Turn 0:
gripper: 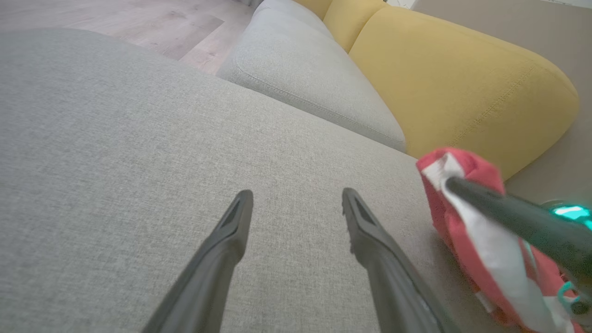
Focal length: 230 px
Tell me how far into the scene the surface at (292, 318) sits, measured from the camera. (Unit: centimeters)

14.3

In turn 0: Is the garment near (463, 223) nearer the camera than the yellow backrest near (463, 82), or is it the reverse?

garment

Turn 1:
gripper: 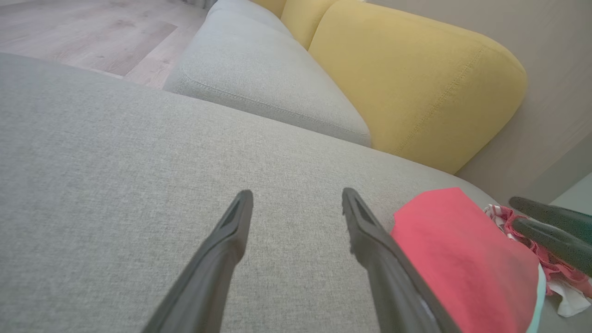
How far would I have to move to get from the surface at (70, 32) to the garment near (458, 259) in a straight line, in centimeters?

177.9

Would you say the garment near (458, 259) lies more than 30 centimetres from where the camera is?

No.

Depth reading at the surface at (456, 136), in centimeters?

62.9

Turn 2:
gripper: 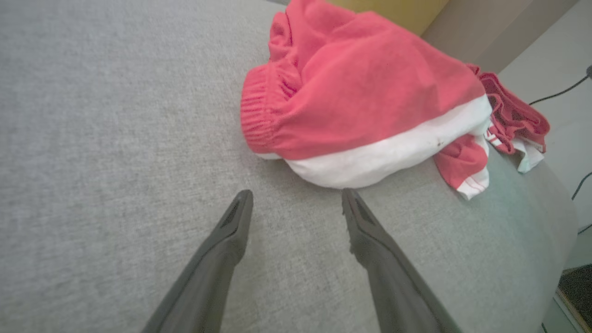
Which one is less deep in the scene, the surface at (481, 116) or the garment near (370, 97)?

garment near (370, 97)

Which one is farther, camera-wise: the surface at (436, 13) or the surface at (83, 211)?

surface at (436, 13)

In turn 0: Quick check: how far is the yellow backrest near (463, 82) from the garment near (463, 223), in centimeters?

64.7

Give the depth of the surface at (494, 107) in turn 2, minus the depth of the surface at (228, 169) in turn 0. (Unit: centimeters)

10.9

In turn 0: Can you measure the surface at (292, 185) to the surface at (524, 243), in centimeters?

16.9

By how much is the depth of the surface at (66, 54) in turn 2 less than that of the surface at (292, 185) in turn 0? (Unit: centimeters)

10.5

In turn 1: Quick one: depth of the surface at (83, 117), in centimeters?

21.0

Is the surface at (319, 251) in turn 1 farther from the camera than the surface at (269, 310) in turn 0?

Yes.

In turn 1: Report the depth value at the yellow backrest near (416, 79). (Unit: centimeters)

62.4

